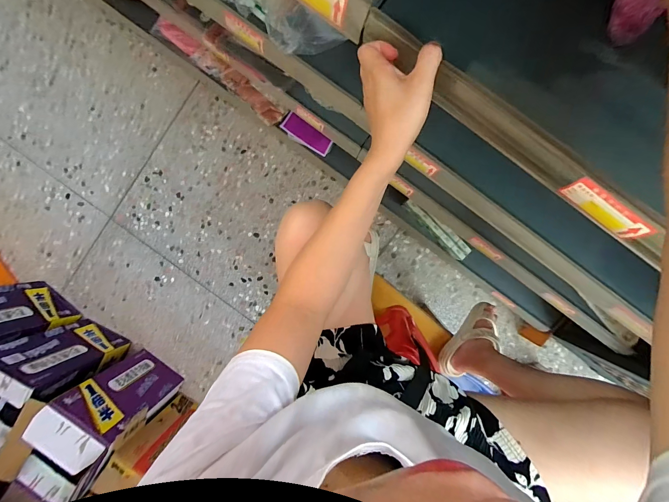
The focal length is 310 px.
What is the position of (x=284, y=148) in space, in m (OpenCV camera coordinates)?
(-0.211, -0.431, 1.290)

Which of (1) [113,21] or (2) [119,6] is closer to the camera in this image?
(2) [119,6]

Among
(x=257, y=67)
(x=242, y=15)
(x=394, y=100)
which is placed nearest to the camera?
(x=394, y=100)

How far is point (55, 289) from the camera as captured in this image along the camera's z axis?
1.33m

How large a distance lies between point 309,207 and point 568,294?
74.4cm

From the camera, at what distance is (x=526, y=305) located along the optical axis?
3.621 feet

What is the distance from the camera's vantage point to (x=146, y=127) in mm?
1345

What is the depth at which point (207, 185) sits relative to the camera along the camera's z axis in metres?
1.32

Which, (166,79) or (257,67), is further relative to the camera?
(166,79)

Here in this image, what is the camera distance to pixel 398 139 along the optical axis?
322 millimetres

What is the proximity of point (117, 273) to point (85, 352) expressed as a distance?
0.34 metres

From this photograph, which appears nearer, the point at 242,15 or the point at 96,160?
the point at 242,15

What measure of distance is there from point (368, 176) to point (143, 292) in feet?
4.55

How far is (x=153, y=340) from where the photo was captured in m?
1.39

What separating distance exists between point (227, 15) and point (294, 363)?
0.65 metres

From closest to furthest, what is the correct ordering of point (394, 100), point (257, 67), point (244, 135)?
point (394, 100) → point (257, 67) → point (244, 135)

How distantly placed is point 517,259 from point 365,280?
21.56 inches

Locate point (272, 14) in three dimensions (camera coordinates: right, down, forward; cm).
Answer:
(-10.0, -38.4, 49.8)

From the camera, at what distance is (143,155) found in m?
1.35

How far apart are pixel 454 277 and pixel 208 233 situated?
3.491 feet

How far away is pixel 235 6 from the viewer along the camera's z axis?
0.57 m

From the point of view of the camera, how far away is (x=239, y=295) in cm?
132.3

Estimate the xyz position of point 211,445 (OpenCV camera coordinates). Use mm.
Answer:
(-90, 142, 224)
